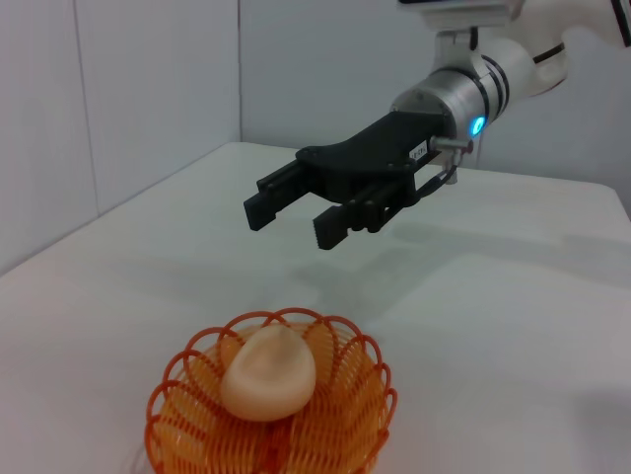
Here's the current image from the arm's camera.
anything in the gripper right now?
No, it's empty
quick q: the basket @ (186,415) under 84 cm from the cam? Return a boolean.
True
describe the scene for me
A white robot arm with a black two-finger gripper reaches in from the upper right over a white table. Near the bottom of the view is an orange woven basket with a looped rim and a pale, rounded object inside. Plain light-coloured panels stand behind the table.
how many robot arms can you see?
Just one
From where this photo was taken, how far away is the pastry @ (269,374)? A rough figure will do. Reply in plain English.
The camera sees the pastry @ (269,374) at a depth of 38 cm.
